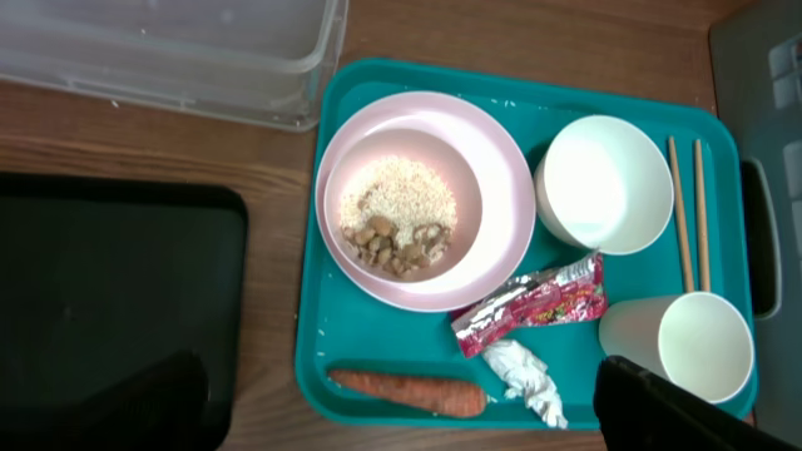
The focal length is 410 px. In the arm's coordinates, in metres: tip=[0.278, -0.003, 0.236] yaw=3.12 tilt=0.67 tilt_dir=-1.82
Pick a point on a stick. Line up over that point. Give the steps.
Stick: at (672, 148)
Spot straight below the gripper: (348, 324)
Offset right in the image ≈ 0.317 m
Offset up in the image ≈ 0.173 m
Image right, in the arm's axes = (cos(yaw), sin(yaw)) = (cos(3.12), sin(3.12)) = (-1.000, 0.022)
Image up, in the arm's axes = (-sin(yaw), cos(yaw)) = (-0.022, -1.000)
Move = offset right × image right + offset up × image up = 0.317 × (-1.000, 0.022) + 0.173 × (-0.022, -1.000) = (-0.321, -0.166) m
Target = tip + move = (0.278, -0.003) + (-0.321, -0.166) = (-0.043, -0.169) m
Distance to move = √((-0.321)² + (-0.166)²) = 0.361 m
Already lined up (within 0.02 m)? 0.361 ≥ 0.02, so no
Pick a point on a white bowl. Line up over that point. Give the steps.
White bowl: at (603, 176)
Spot straight below the gripper: (348, 324)
Offset right in the image ≈ 0.235 m
Offset up in the image ≈ 0.138 m
Image right, in the arm's axes = (cos(yaw), sin(yaw)) = (cos(3.12), sin(3.12)) = (-1.000, 0.022)
Image up, in the arm's axes = (-sin(yaw), cos(yaw)) = (-0.022, -1.000)
Move = offset right × image right + offset up × image up = 0.235 × (-1.000, 0.022) + 0.138 × (-0.022, -1.000) = (-0.238, -0.133) m
Target = tip + move = (0.278, -0.003) + (-0.238, -0.133) = (0.040, -0.136) m
Distance to move = √((-0.238)² + (-0.133)²) = 0.273 m
Already lined up (within 0.02 m)? 0.273 ≥ 0.02, so no
